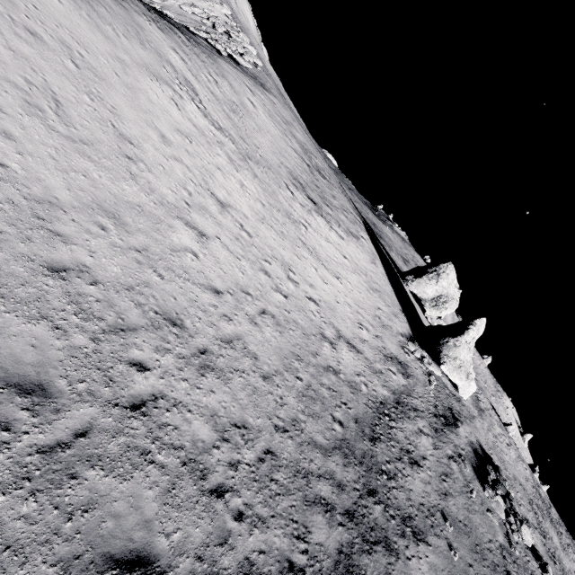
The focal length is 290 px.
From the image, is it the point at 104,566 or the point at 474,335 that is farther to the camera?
the point at 474,335

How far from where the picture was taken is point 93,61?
11.7 m

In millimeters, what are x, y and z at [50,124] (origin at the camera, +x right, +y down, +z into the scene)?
(-7488, -5158, 9094)

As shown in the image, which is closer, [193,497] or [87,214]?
[193,497]

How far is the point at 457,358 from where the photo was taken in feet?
85.7

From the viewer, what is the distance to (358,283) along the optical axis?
25047 millimetres

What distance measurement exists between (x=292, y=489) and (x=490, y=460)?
2240 centimetres

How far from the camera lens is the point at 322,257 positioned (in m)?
22.2

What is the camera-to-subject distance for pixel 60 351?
6668 mm

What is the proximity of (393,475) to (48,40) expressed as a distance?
2316 centimetres

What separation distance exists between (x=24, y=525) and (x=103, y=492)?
1.29m

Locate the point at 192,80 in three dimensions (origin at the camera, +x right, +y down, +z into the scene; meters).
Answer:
(-5.92, -12.94, 17.97)

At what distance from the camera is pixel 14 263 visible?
22.1 feet

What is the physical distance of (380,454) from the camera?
14555 mm

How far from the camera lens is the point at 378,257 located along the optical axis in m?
35.2

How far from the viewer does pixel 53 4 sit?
11141 mm

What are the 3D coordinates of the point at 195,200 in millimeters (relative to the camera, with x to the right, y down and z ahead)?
(-4337, -4083, 13539)

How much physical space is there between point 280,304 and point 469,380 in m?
21.1

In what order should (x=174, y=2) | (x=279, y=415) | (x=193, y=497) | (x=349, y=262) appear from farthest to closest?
(x=174, y=2) → (x=349, y=262) → (x=279, y=415) → (x=193, y=497)

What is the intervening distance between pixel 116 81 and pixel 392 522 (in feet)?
73.6

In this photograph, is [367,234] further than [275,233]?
Yes

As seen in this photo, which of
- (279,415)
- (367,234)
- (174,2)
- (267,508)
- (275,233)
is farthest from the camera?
(174,2)

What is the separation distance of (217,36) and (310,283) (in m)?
31.5
